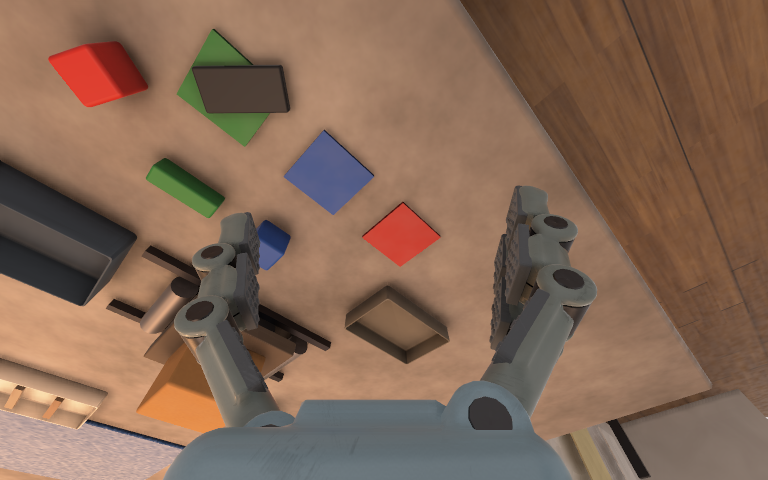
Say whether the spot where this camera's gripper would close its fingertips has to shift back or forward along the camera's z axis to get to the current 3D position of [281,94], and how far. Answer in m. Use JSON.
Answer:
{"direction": "forward", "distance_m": 0.205}

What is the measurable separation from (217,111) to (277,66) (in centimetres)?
9.4

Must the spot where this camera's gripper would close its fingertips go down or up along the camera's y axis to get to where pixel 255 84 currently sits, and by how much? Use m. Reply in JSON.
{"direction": "up", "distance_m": 0.172}

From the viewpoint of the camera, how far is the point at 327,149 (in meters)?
0.399

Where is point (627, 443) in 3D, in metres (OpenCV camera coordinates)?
(1.785, 1.492, 2.204)

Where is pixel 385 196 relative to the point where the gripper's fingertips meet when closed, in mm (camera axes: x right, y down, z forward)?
(4, -59, 302)

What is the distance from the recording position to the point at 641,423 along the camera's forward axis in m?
2.996

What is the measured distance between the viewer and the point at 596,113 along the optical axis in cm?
127.3

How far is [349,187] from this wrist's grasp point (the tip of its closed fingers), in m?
0.299

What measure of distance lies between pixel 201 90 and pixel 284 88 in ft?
0.314

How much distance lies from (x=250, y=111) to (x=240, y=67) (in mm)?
46

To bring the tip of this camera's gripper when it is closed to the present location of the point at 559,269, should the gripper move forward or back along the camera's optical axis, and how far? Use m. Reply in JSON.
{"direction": "back", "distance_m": 0.060}

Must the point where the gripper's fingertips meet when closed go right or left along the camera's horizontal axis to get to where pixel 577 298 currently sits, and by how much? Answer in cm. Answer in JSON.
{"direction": "right", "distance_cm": 5.3}

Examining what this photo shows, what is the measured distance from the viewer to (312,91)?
1.188 ft

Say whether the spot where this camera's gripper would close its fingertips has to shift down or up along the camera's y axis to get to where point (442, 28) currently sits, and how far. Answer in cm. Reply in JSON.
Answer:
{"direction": "up", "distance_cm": 22.3}

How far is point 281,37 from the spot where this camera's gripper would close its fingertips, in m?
0.304

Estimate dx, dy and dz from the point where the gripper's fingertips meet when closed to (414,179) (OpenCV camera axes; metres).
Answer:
(0.046, -0.081, 0.286)

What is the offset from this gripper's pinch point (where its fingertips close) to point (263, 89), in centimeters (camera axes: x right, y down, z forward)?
(-13.7, -16.8, 20.2)

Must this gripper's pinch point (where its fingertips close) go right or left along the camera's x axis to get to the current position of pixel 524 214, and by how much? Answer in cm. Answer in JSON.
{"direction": "right", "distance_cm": 5.5}

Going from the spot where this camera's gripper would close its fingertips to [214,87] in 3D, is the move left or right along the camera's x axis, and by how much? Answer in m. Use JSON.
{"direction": "left", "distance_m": 0.193}
